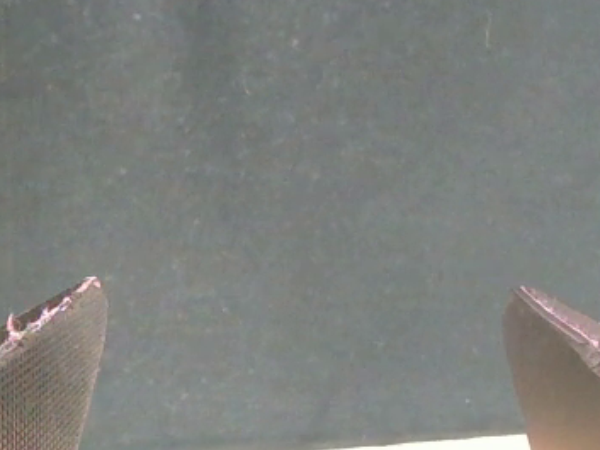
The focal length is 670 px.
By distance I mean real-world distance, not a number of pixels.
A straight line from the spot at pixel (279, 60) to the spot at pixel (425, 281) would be 0.140 metres long.
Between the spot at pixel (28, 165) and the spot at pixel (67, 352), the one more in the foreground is the spot at pixel (67, 352).
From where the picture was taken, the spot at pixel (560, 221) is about 0.367 metres away.
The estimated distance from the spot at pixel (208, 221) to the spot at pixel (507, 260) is 0.166 metres.
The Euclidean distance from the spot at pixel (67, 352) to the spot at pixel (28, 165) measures 0.187 metres.
